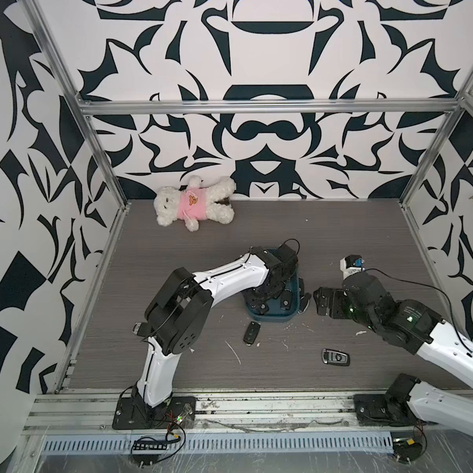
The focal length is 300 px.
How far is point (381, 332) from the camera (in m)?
0.536
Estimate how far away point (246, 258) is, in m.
0.651
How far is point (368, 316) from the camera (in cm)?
58.7
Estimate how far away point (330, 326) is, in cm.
90.3
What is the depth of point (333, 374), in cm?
81.9
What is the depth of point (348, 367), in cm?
82.2
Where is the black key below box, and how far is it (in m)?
(252, 331), 0.873 m
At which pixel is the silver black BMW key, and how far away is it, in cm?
(334, 357), 82.7 cm
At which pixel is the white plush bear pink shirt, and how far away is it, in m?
(192, 204), 1.103 m
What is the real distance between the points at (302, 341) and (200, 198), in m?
0.603
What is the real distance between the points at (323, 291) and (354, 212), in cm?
66.6
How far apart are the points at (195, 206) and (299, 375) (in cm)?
65.5
